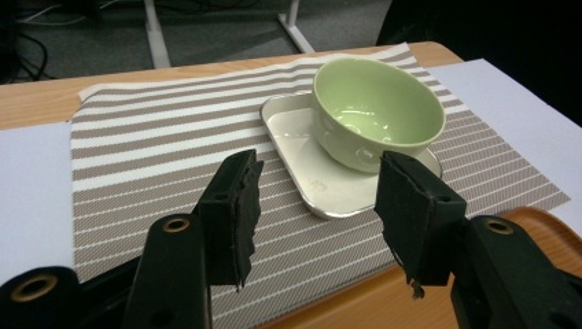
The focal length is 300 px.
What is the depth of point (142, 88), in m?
0.331
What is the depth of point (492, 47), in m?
1.063
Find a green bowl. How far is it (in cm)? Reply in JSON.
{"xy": [379, 111], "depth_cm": 31.9}
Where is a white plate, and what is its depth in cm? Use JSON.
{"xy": [336, 188], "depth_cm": 27.1}
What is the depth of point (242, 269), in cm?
8.2
